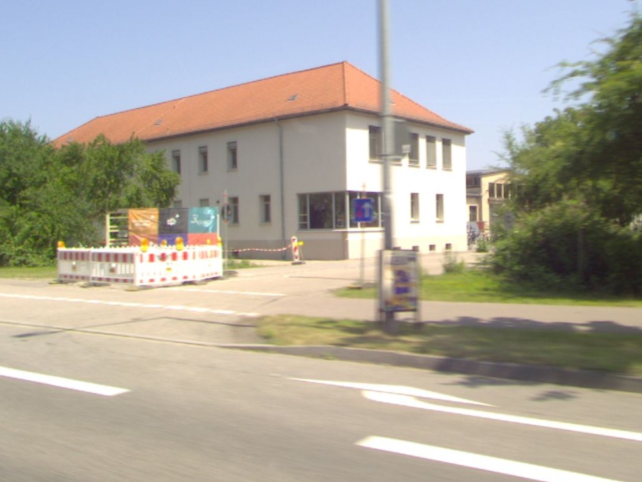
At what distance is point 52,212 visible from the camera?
32.7 m

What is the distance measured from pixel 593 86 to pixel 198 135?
3579 centimetres

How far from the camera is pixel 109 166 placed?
33.5m

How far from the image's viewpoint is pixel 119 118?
6182 centimetres

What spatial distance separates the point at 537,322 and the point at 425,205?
32406 mm

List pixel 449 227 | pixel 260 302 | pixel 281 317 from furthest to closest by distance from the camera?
pixel 449 227, pixel 260 302, pixel 281 317

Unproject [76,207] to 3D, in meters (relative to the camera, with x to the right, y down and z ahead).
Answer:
(-11.17, -1.48, 30.70)

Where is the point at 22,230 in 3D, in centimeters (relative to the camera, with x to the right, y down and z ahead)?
(-1358, -47, 3074)

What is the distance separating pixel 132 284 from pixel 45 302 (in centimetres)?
445

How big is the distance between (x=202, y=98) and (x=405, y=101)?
18457 mm

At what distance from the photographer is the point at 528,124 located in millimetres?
24904

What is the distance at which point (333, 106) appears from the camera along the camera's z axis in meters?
36.8

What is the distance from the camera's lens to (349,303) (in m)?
14.1

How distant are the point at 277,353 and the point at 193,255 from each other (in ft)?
38.8

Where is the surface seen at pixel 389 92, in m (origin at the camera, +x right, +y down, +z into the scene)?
(1.02, -2.10, 9.45)

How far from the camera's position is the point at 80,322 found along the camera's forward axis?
12094 millimetres

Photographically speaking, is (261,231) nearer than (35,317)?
No

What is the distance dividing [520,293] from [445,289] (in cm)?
192

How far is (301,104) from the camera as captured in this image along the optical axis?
134 feet

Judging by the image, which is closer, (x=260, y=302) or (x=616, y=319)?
(x=616, y=319)

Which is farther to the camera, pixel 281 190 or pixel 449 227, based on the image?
pixel 449 227

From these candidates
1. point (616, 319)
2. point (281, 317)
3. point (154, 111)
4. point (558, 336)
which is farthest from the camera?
point (154, 111)

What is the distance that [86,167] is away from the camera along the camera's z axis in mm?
34739
